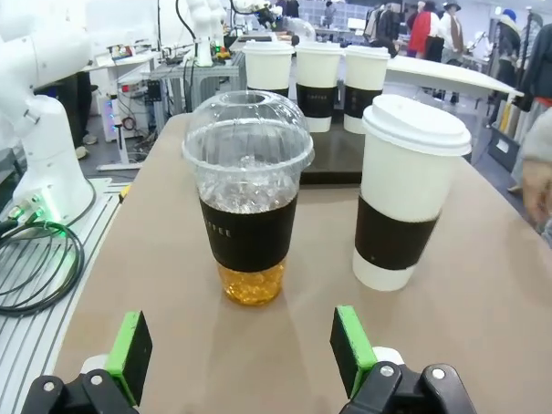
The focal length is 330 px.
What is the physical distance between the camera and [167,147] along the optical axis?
57.3cm

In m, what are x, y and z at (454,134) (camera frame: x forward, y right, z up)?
(0.209, 0.128, 0.052)

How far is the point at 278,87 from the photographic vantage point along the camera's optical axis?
54.4 centimetres

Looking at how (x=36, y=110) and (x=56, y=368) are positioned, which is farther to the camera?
(x=36, y=110)

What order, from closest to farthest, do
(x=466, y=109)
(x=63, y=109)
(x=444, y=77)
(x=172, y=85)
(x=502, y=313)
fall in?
(x=502, y=313)
(x=63, y=109)
(x=444, y=77)
(x=172, y=85)
(x=466, y=109)

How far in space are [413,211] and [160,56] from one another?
7.887ft

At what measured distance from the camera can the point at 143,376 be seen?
0.384ft

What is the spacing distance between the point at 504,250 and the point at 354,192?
22.3 cm

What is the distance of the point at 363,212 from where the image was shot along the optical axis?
279 mm

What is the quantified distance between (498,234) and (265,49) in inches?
17.85

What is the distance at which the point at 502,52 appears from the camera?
3.114m

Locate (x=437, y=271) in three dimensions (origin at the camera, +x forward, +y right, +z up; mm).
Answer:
(326, 176, -69)

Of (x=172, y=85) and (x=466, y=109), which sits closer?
(x=172, y=85)

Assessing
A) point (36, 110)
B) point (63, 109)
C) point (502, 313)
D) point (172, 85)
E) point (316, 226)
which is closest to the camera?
point (502, 313)

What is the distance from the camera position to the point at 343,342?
0.124 m

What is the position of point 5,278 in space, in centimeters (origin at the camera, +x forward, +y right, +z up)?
(45.8, -50.8, -13.1)

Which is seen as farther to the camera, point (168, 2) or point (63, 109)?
point (168, 2)

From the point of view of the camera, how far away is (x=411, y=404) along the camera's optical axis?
9.2 centimetres

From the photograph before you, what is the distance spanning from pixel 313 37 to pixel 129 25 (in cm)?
125.4

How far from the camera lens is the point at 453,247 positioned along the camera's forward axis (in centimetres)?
35.8

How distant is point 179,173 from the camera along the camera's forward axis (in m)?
0.492

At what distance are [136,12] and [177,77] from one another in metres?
0.575
